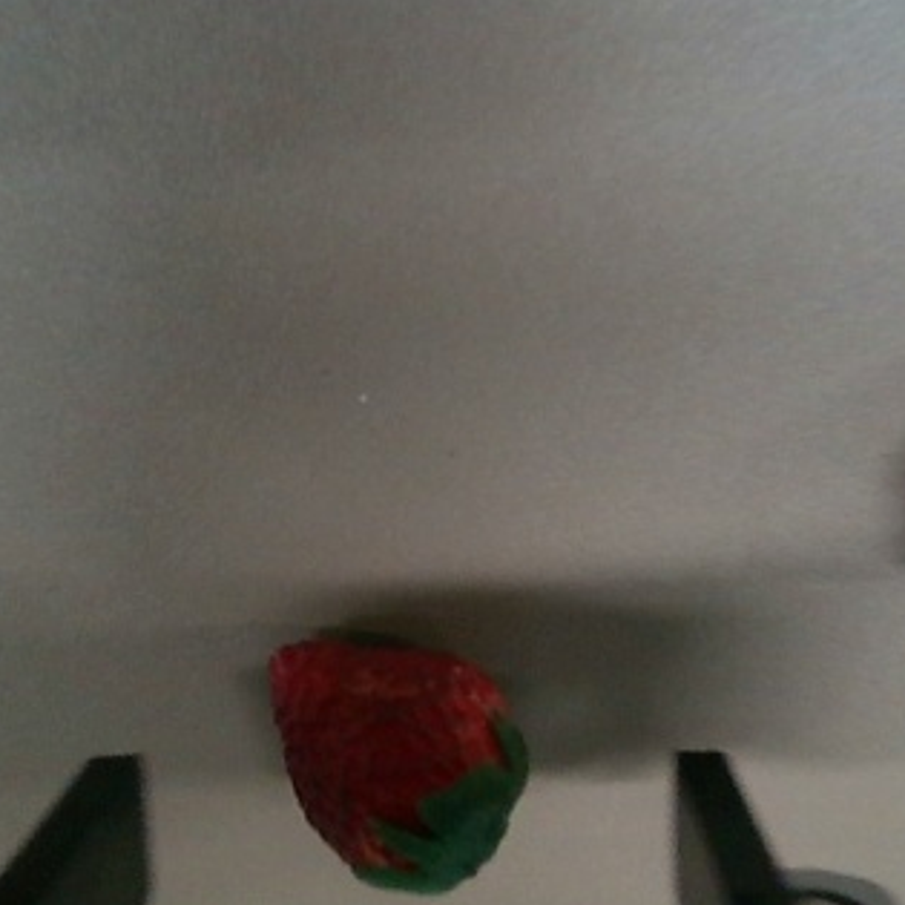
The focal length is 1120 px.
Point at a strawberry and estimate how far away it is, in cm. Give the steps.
Pixel: (403, 745)
Endpoints: (399, 642), (399, 886)
Apparent size = 886 - 642 = 244 px
Actual size: about 3.2 cm
Depth = focal length * actual size / apparent size = 1120 * 3.2 / 244 = 14.7 cm
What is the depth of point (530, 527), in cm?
15.6
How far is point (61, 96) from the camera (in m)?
0.133
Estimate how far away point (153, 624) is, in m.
0.163
